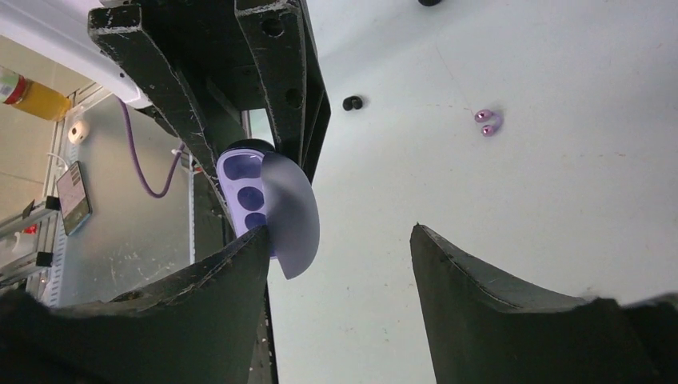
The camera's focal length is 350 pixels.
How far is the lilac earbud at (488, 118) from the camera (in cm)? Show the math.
Actual size ≈ 2.9 cm
Edges: (483, 109), (495, 132)
Size in pixels = √((495 - 483)² + (132 - 109)²) = 26 px
Depth = focal length × actual size / size in pixels = 350 × 2.9 / 26 = 39.0 cm
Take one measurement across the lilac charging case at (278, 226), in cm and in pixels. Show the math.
Actual size ≈ 6.6 cm
Edges: (251, 140), (294, 276)
Size in pixels = √((294 - 251)² + (276 - 140)²) = 143 px
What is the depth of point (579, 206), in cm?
32.8
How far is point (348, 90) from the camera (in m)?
0.487
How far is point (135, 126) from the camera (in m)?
0.694
